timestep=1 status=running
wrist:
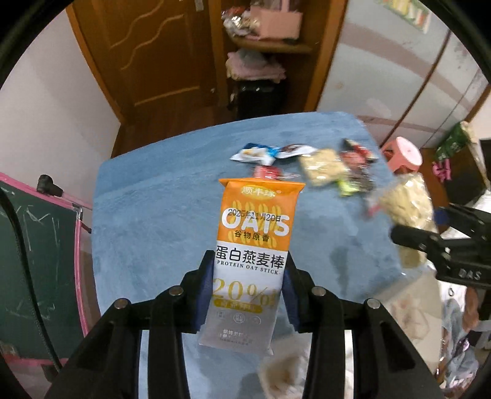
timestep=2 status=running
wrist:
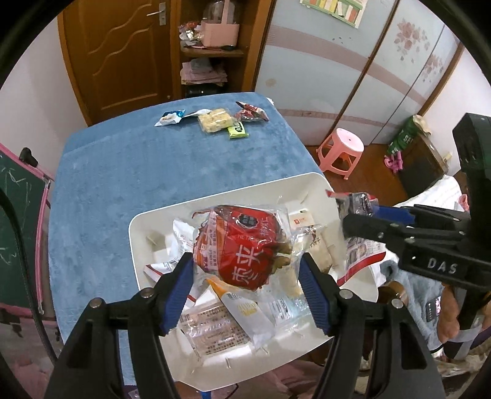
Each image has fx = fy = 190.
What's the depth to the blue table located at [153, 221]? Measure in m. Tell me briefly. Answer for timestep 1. The blue table located at [153, 221] sits about 0.295m away.
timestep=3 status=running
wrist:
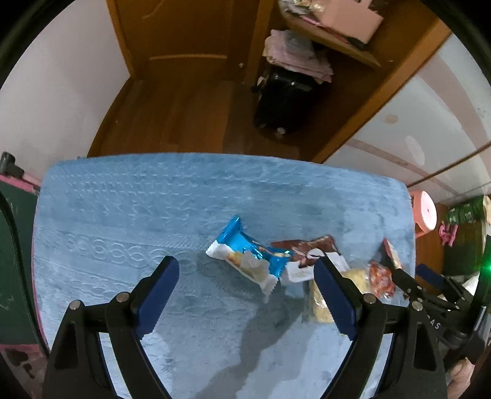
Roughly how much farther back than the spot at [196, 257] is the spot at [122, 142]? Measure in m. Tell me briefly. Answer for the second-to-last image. Just about 0.275m.
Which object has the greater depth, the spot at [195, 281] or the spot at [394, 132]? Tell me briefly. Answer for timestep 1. The spot at [394, 132] lies farther out.
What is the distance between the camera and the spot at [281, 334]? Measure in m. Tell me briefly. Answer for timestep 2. Its depth is about 0.252m.
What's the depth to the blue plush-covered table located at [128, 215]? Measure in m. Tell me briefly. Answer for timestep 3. Somewhere near 0.188m.
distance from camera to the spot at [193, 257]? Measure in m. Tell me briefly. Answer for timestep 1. Maybe 0.275m.
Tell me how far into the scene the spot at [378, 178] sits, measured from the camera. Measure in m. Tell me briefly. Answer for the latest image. I'd estimate 0.243m.
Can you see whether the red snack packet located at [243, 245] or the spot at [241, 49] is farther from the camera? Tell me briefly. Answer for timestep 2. The spot at [241, 49] is deeper.
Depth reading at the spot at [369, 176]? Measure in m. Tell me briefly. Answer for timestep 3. About 0.240m.
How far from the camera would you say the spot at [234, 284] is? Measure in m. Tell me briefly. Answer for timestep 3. I'd estimate 0.186m.
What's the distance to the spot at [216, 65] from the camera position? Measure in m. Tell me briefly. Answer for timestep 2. Looks like 0.994m.
